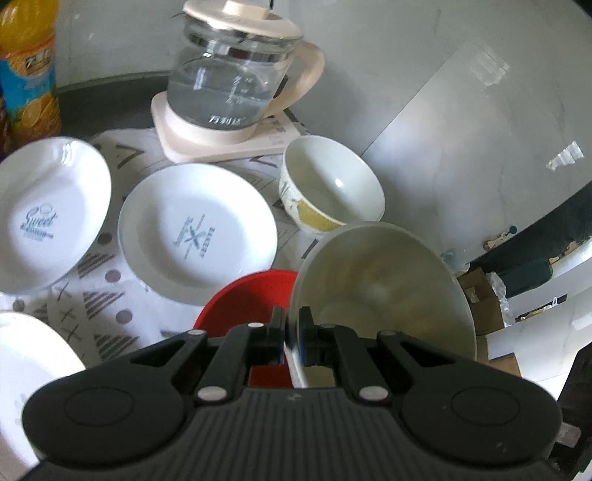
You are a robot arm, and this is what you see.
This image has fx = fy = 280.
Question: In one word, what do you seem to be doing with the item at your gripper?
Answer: Grasping

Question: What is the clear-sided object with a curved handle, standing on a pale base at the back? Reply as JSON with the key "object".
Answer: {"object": "kettle"}

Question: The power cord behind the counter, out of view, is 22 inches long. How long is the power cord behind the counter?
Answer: The power cord is 22 inches long.

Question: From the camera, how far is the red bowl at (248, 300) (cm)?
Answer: Approximately 23.7 cm.

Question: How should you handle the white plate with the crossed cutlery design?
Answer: Gently by the rim, keeping it level.

